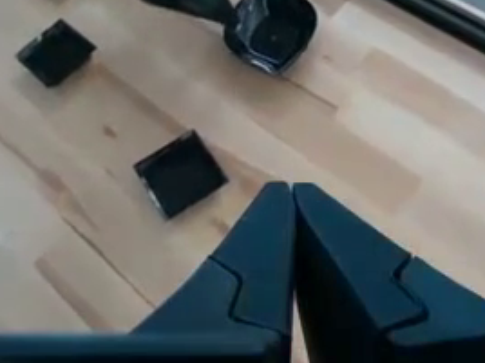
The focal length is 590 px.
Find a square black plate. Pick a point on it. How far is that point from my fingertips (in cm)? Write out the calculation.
Where the fingertips would meet: at (305, 213), depth ≈ 10.9 cm
Square black plate: at (183, 177), depth ≈ 51.0 cm
Forward = object depth - fingertip depth = 51.0 - 10.9 = 40.1 cm
Right of the fingertips ≈ -6.6 cm
Down from the fingertips ≈ 3.8 cm
Total distance = √(forward² + right² + down²) = √(40.1² + (-6.6)² + 3.8²) = 40.8 cm
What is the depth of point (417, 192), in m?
0.486
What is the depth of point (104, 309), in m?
0.469
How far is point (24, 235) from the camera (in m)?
0.511
